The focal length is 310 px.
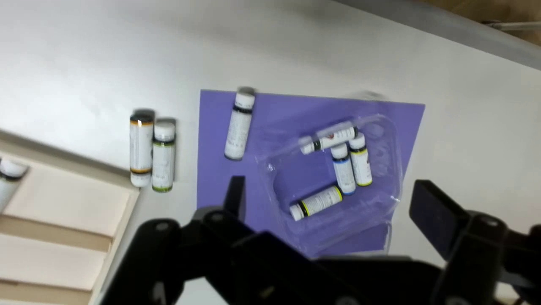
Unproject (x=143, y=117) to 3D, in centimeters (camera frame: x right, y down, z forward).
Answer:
(-14.1, -3.9, 33.9)

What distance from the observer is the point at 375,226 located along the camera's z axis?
0.531m

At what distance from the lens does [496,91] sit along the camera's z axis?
501 millimetres

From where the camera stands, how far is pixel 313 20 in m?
0.368

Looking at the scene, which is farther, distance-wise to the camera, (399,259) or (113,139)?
(113,139)

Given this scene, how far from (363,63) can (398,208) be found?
0.264 meters

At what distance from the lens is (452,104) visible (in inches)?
19.05

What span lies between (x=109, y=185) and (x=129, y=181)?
2.2cm

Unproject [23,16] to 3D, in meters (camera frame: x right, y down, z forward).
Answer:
(-0.230, -0.127, 0.286)

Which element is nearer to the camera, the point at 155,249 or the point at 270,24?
the point at 155,249

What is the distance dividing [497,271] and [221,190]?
14.14 inches

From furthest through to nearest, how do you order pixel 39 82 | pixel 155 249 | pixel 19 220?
pixel 19 220
pixel 39 82
pixel 155 249

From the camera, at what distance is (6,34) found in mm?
288

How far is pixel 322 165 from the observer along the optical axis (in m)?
0.453

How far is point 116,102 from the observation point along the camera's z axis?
1.109ft

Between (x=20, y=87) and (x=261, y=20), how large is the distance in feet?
0.836

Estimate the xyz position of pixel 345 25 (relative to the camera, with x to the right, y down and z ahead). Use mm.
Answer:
(90, -158, 382)

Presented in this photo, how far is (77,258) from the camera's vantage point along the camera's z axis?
0.387m

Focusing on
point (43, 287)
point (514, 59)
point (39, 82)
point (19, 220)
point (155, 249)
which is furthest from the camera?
point (514, 59)

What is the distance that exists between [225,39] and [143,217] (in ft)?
0.804

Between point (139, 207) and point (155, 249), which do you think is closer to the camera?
point (155, 249)

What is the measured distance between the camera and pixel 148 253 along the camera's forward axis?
0.094 metres

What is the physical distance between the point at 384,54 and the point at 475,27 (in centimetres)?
14.8
